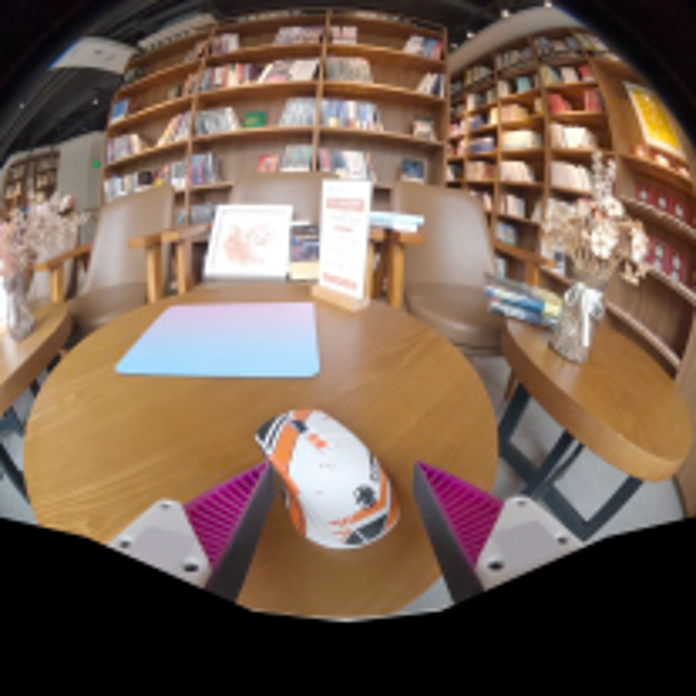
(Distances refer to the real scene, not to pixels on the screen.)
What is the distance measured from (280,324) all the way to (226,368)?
0.410 ft

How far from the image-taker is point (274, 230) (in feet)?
3.131

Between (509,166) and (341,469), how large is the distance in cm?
310.6

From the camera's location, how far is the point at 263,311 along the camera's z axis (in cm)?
45.2

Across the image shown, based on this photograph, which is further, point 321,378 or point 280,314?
point 280,314

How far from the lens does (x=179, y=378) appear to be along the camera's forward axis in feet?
0.945

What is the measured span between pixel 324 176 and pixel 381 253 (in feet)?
1.278

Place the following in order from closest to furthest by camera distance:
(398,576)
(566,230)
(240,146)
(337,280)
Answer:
(398,576) < (566,230) < (337,280) < (240,146)

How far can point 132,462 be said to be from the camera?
0.596ft

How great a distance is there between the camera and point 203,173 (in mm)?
1553

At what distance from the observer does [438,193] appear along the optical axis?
1.047m

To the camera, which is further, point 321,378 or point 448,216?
point 448,216

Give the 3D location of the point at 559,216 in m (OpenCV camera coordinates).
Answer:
(0.307, -0.193, 0.309)

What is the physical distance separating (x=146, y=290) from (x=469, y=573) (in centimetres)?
109.6

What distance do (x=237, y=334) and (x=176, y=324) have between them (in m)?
0.115

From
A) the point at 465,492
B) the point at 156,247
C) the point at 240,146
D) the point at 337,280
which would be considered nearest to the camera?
the point at 465,492

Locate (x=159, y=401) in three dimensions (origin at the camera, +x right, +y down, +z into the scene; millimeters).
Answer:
(-192, 53, 251)

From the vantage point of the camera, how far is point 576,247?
318mm

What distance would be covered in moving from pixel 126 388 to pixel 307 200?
0.956 metres

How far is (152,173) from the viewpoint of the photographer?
5.009 feet

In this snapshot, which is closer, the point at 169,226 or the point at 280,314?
the point at 280,314

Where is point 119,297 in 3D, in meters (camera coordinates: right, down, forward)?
(-0.780, -0.179, 0.765)

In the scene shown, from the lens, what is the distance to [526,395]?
66.0cm
